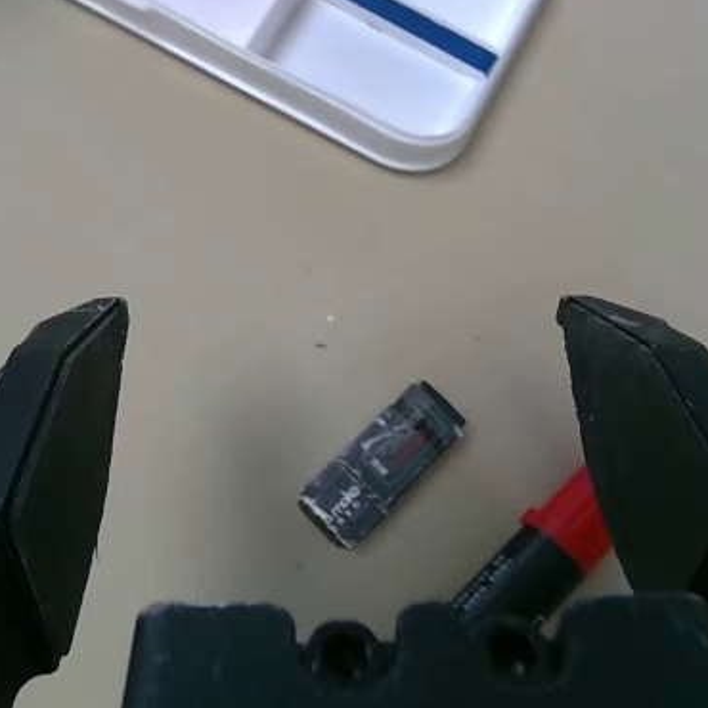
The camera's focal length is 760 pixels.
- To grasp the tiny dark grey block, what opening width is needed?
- 1.8cm
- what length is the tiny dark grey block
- 4.5cm
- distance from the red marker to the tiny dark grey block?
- 4.1cm
